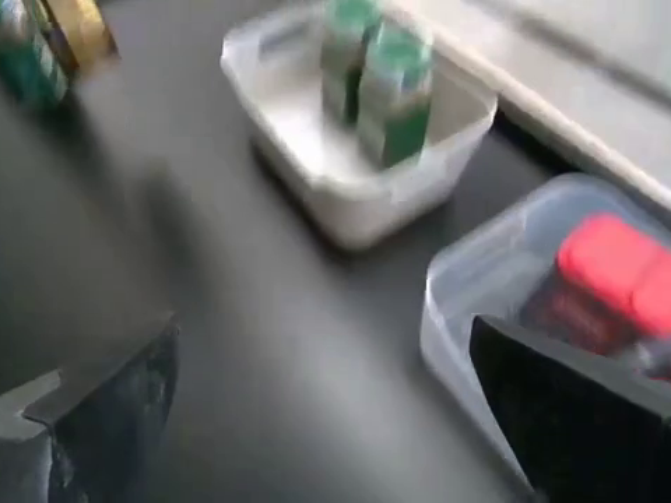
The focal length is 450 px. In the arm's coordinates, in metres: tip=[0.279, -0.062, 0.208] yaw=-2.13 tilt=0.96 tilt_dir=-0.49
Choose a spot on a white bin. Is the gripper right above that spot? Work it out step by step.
White bin: pixel (362, 200)
Where the gripper would land: (343, 468)
Offset right in the image ≈ 0.024 m
Offset up in the image ≈ 0.154 m
Image right, in the arm's axes = (cos(yaw), sin(yaw)) = (cos(-2.13), sin(-2.13)) = (-0.531, -0.848)
Image up, in the arm's axes = (-sin(yaw), cos(yaw)) = (0.848, -0.531)
Move = offset right · image right + offset up · image up = 0.024 · (-0.531, -0.848) + 0.154 · (0.848, -0.531) = (0.118, -0.102) m
Goal = tip + move = (0.279, -0.062) + (0.118, -0.102) = (0.397, -0.164) m
Length of the move = √(0.118² + (-0.102)²) = 0.156 m
Lined up (within 0.02 m)? 0.156 ≥ 0.02, so no
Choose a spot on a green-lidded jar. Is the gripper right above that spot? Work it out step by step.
Green-lidded jar: pixel (397, 76)
Where the gripper would land: (343, 468)
Offset right in the image ≈ 0.053 m
Offset up in the image ≈ 0.227 m
Image right, in the arm's axes = (cos(yaw), sin(yaw)) = (cos(-2.13), sin(-2.13)) = (-0.531, -0.848)
Image up, in the arm's axes = (-sin(yaw), cos(yaw)) = (0.848, -0.531)
Move = offset right · image right + offset up · image up = 0.053 · (-0.531, -0.848) + 0.227 · (0.848, -0.531) = (0.164, -0.165) m
Goal = tip + move = (0.279, -0.062) + (0.164, -0.165) = (0.443, -0.227) m
Length of the move = √(0.164² + (-0.165)²) = 0.233 m
Lined up (within 0.02 m)? 0.233 ≥ 0.02, so no
